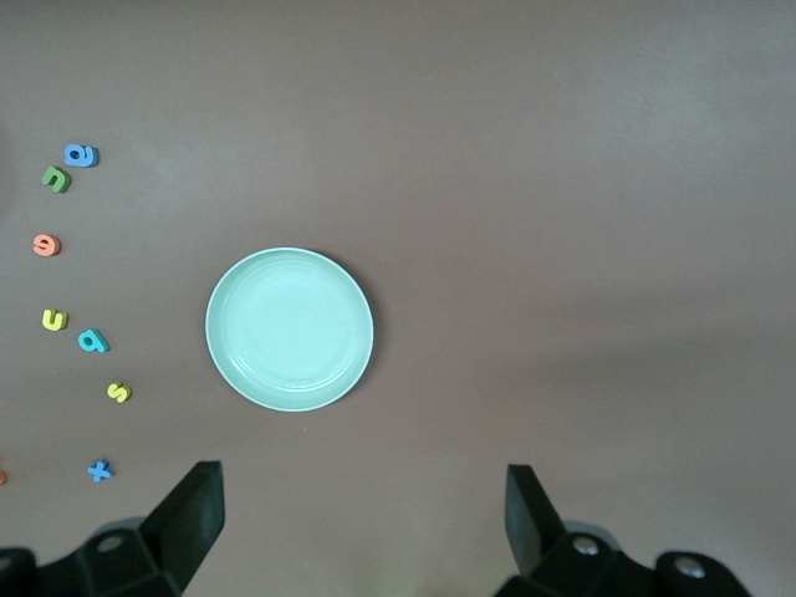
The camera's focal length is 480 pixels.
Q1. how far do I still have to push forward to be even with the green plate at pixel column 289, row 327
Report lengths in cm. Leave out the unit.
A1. 42

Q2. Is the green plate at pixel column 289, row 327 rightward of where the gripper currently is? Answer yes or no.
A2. No

